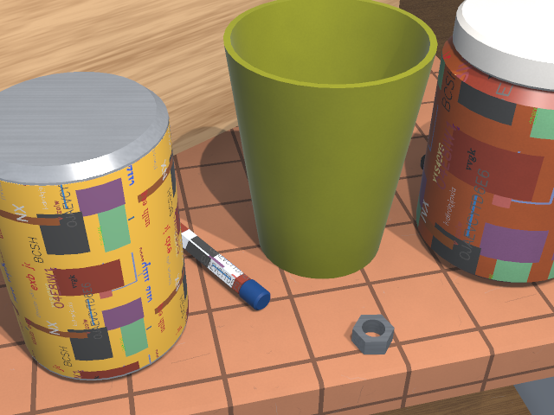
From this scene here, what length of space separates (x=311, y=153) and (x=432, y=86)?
240 millimetres

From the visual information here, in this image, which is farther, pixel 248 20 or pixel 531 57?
pixel 248 20

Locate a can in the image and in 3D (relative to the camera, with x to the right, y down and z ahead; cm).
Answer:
(91, 223), at (-6.4, 0.6, 24.4)

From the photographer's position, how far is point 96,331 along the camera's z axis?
276mm

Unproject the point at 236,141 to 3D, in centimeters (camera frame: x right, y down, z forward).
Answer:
(-2.5, -4.2, 44.4)

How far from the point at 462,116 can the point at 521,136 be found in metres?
0.027

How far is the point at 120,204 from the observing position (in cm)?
24.6

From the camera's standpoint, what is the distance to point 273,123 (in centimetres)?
28.8

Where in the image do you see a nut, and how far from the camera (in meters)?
(374, 327), 0.318 meters

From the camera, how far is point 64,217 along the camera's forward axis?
0.240m

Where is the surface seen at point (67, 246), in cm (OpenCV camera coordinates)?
(-7.4, 1.4, 24.8)

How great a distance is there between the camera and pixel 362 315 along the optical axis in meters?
0.317

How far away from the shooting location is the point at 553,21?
0.297 m

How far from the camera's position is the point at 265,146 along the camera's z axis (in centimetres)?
30.1

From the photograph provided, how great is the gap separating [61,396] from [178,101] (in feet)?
0.618

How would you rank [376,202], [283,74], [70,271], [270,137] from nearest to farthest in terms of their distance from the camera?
1. [70,271]
2. [270,137]
3. [376,202]
4. [283,74]

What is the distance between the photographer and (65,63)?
0.351 m

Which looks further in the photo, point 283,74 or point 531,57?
point 283,74

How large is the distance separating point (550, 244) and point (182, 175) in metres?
0.206
